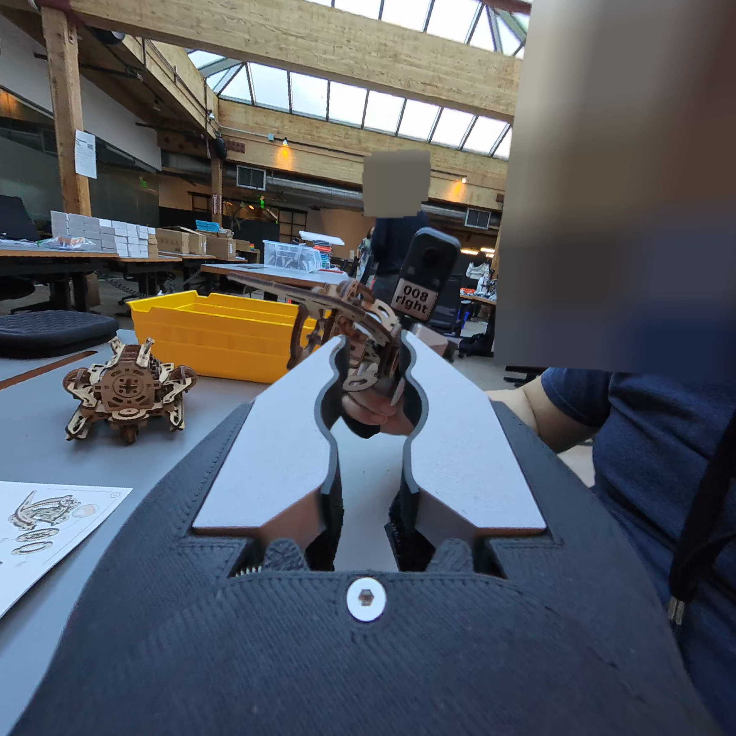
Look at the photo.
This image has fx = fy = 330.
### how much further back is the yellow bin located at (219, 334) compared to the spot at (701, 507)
about 0.27 metres

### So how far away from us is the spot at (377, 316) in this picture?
about 0.16 metres

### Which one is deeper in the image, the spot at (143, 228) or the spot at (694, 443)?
the spot at (143, 228)

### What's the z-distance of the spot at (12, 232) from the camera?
about 2.94 metres

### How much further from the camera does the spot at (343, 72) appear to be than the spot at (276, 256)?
about 1.26 metres

